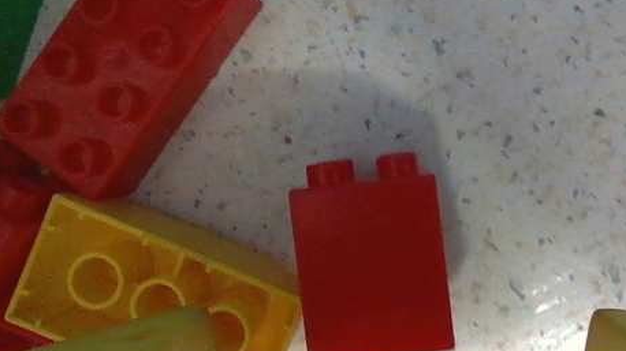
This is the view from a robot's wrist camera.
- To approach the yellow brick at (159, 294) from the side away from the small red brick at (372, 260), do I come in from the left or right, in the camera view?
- Left.
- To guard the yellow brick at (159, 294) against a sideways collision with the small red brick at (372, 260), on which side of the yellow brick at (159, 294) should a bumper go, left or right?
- Right.
